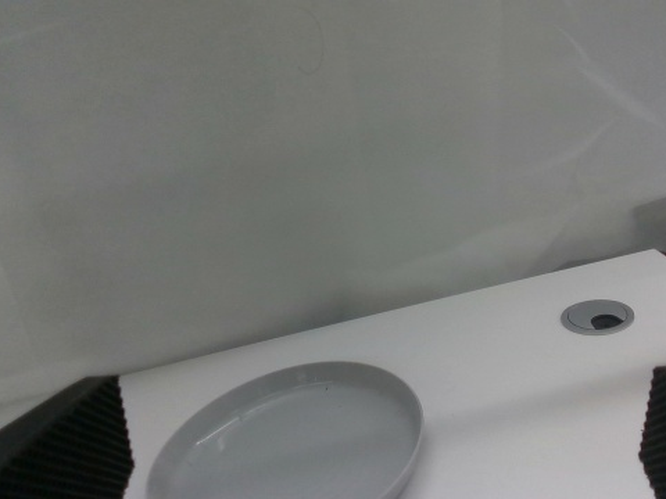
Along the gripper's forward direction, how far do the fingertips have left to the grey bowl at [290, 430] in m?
approx. 0.286 m
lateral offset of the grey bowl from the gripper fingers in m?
left 0.062 m
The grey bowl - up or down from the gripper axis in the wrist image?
down
